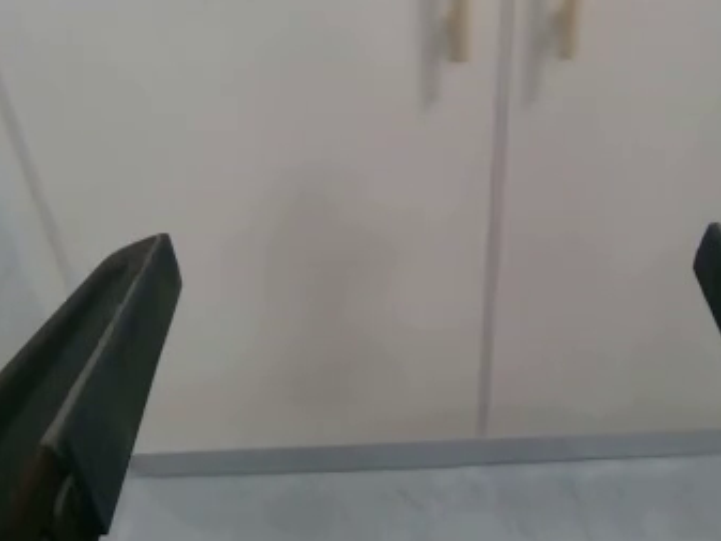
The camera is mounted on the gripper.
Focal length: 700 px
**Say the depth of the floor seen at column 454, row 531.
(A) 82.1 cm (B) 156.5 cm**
A

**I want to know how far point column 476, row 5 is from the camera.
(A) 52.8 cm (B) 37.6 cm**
A

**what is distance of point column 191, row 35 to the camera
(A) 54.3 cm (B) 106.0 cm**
A

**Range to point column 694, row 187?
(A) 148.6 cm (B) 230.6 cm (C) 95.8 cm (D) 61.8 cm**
D

